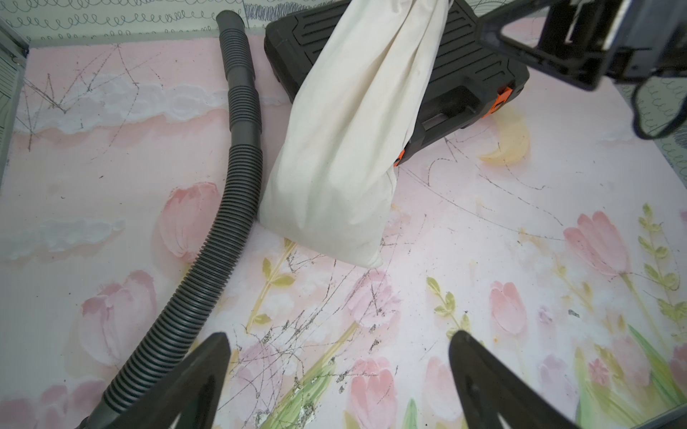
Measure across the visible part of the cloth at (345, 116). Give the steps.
Actual span: about 11.9 cm
Endpoints: (293, 103), (411, 134)
Span in pixels = sqrt((411 - 293)^2 + (134 - 103)^2) = 122 px
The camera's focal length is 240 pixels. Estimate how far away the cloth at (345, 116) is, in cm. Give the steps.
Distance from the camera = focal length * actual span / span in pixels = 240 * 11.9 / 122 = 23.4 cm
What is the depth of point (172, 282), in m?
0.31
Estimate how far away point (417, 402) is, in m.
0.29
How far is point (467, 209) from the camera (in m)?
0.39
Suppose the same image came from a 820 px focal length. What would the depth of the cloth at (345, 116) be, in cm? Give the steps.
Distance from the camera = focal length * actual span / span in pixels = 820 * 11.9 / 122 = 80.0 cm
